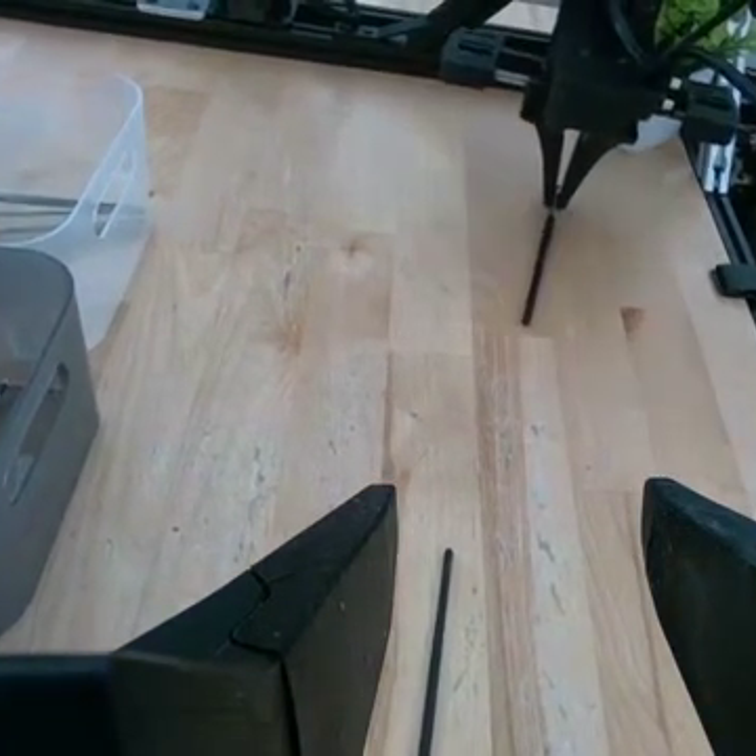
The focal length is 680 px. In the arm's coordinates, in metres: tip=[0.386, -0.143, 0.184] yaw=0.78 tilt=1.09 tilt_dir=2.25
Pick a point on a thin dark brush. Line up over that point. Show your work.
Thin dark brush: at (437, 652)
Going straight down, the gripper lands: below the image
Error right in the image ~ 0.017 m
Error up in the image ~ 0.043 m
Image right, in the arm's axes = (cos(yaw), sin(yaw)) = (cos(0.78), sin(0.78)) = (0.711, 0.703)
Image up, in the arm's axes = (-sin(yaw), cos(yaw)) = (-0.703, 0.711)
Move = error right * image right + error up * image up = 0.017 * (0.711, 0.703) + 0.043 * (-0.703, 0.711) = (-0.018, 0.043) m
Goal = tip + move = (0.386, -0.143) + (-0.018, 0.043) = (0.368, -0.100) m
Distance to move = sqrt((-0.018)**2 + 0.043**2) = 0.047 m
Lined up to begin with (within 0.02 m)? 0.047 >= 0.02, so no
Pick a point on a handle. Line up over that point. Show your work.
Handle: at (536, 265)
Going straight down, the gripper lands: below the image
Error right in the image ~ 0.073 m
Error up in the image ~ 0.285 m
Image right, in the arm's axes = (cos(yaw), sin(yaw)) = (cos(0.78), sin(0.78)) = (0.711, 0.703)
Image up, in the arm's axes = (-sin(yaw), cos(yaw)) = (-0.703, 0.711)
Move = error right * image right + error up * image up = 0.073 * (0.711, 0.703) + 0.285 * (-0.703, 0.711) = (-0.148, 0.254) m
Goal = tip + move = (0.386, -0.143) + (-0.148, 0.254) = (0.238, 0.111) m
Distance to move = sqrt((-0.148)**2 + 0.254**2) = 0.294 m
Lined up to begin with (within 0.02 m)? 0.294 >= 0.02, so no
